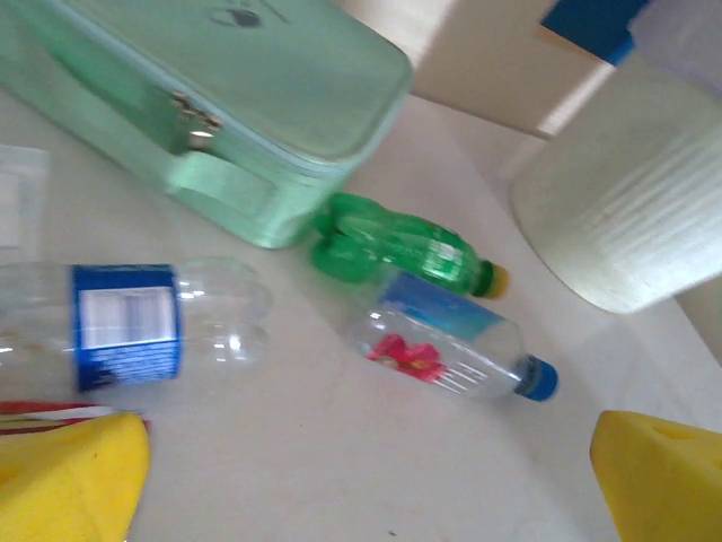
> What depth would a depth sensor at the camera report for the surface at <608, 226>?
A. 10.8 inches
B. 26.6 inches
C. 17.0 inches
C
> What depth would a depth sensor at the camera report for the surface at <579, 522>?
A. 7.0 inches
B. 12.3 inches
B
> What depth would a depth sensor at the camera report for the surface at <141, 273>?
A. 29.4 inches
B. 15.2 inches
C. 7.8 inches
C
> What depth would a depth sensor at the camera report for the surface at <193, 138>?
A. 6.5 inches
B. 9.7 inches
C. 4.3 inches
B
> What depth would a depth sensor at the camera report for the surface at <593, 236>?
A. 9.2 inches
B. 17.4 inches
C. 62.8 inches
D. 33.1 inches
B
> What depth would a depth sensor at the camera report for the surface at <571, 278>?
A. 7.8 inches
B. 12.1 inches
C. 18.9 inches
C
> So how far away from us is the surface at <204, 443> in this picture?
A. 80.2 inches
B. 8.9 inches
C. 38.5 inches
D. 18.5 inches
B
